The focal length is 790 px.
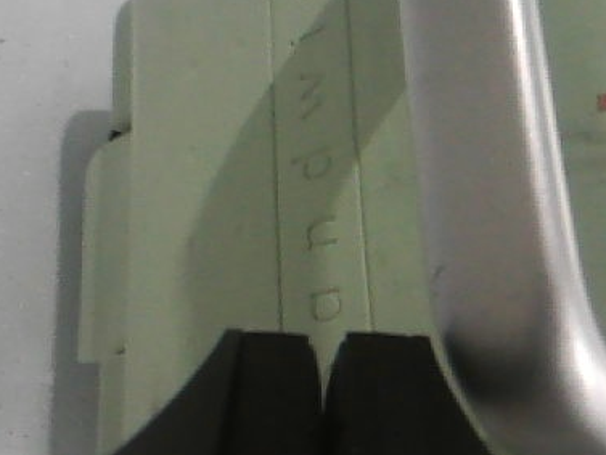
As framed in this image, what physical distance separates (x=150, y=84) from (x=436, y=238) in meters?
0.144

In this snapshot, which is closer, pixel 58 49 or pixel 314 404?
pixel 314 404

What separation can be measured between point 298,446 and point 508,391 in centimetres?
2.8

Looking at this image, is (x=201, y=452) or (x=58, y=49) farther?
(x=58, y=49)

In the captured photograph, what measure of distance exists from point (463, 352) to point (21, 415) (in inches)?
9.63

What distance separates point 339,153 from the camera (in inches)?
6.56

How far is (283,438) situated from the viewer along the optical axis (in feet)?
0.299

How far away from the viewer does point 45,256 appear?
1.057 feet

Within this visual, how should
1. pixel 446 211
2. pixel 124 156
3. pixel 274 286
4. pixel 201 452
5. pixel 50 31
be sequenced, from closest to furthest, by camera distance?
pixel 201 452 → pixel 446 211 → pixel 274 286 → pixel 124 156 → pixel 50 31

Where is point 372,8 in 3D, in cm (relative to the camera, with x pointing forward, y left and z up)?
(16.6, -1.5, 4.6)

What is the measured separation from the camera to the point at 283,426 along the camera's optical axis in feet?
0.306

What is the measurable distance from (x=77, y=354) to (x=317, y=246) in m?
0.185

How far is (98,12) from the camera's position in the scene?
364 mm

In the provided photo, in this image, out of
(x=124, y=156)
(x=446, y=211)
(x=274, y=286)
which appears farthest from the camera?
(x=124, y=156)

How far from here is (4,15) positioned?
337mm

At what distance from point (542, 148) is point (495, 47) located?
15mm

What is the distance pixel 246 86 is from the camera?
7.61 inches

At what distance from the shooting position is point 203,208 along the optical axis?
200mm

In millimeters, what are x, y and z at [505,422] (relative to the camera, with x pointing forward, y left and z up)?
(99, -25, -24)

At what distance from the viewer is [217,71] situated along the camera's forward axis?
20.3 centimetres

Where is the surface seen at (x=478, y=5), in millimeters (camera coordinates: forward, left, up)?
(107, -24, 30)

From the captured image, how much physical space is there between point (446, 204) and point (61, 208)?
0.255 metres
